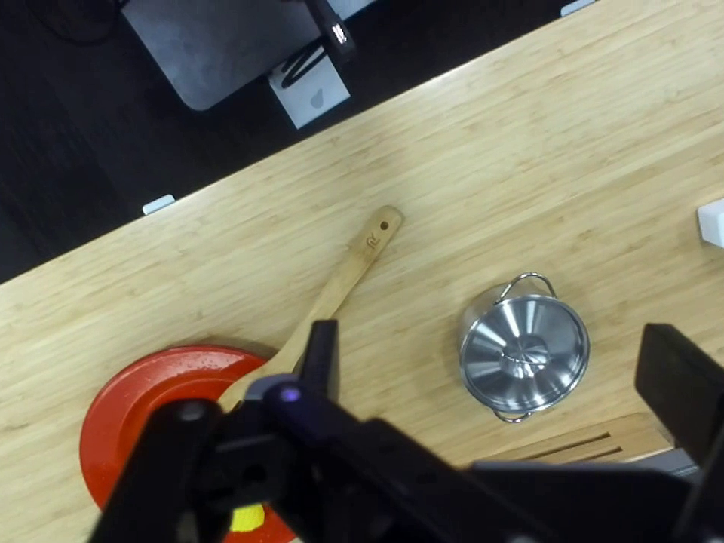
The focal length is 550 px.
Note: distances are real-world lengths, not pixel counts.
- point x=608, y=115–point x=121, y=342 distance: 506 mm
- point x=496, y=440 depth (from camera): 596 mm
- front-most of point x=377, y=429, point x=306, y=210: point x=377, y=429
- point x=125, y=491 range from camera: 89 mm
- range to point x=608, y=115: 492 mm
- depth of point x=352, y=406: 579 mm
